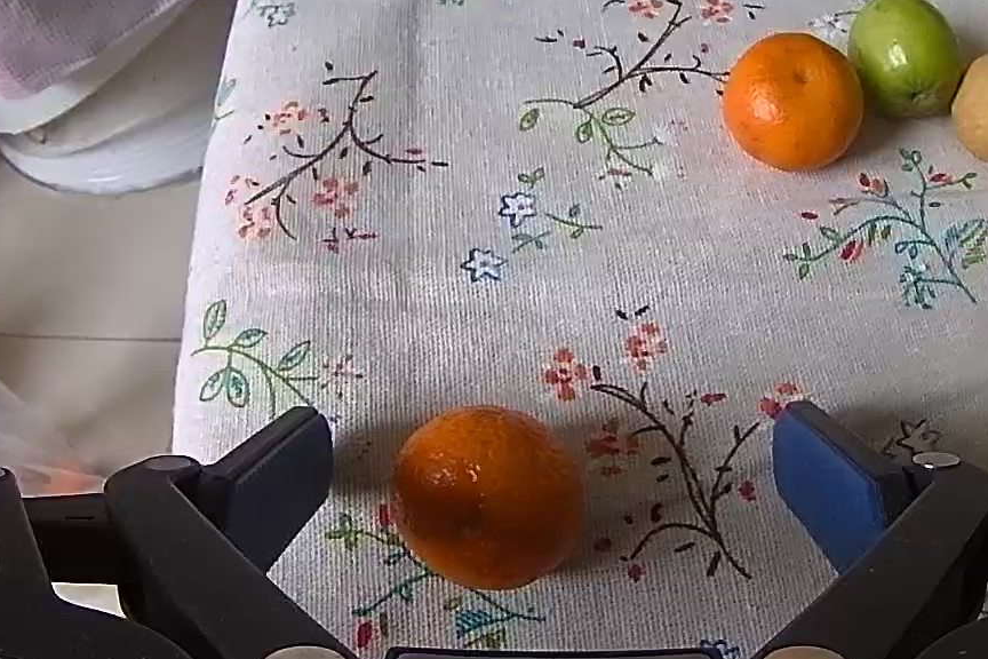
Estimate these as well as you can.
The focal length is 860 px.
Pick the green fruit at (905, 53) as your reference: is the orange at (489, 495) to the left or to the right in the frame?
Left
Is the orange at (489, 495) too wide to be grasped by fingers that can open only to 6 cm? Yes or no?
No
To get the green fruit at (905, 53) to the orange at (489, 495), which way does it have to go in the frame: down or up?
Down
